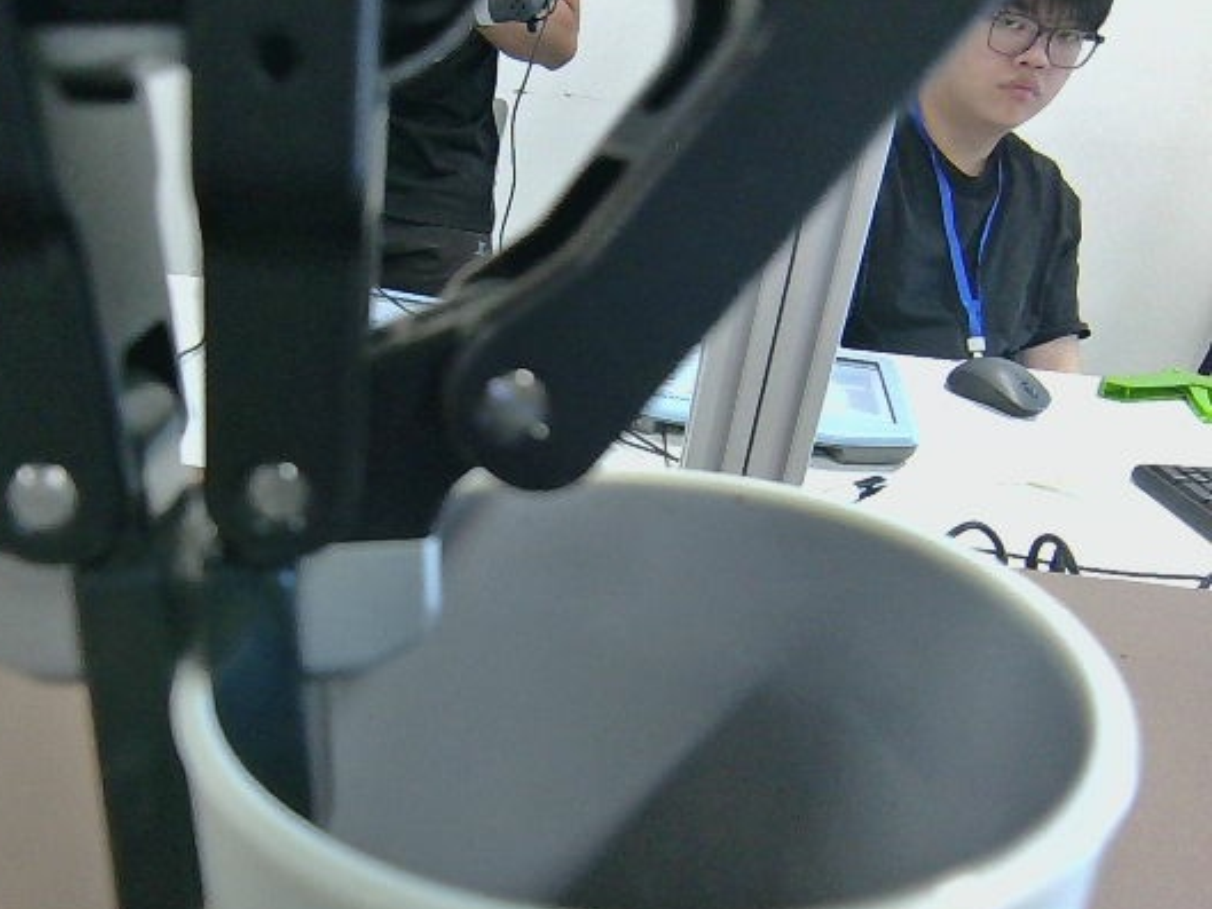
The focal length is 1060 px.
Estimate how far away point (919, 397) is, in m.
1.107
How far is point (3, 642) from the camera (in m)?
0.100
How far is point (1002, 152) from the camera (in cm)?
139.6
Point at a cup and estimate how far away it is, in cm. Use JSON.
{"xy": [736, 765], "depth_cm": 14.4}
